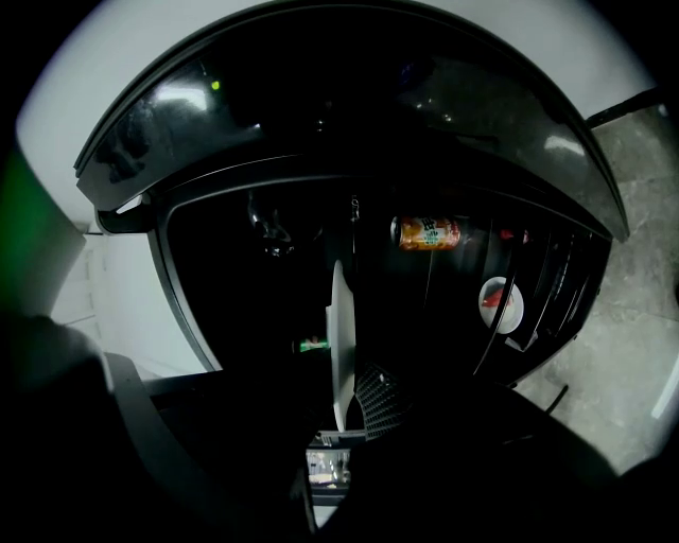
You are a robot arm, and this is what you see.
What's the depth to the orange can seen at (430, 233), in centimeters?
22.8 cm
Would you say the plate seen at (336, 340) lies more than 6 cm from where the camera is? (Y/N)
Y
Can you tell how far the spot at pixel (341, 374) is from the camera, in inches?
3.6 in
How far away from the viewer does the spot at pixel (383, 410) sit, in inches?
2.8 in
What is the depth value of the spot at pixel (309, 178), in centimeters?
7.7 cm
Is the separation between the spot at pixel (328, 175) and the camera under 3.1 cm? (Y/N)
N
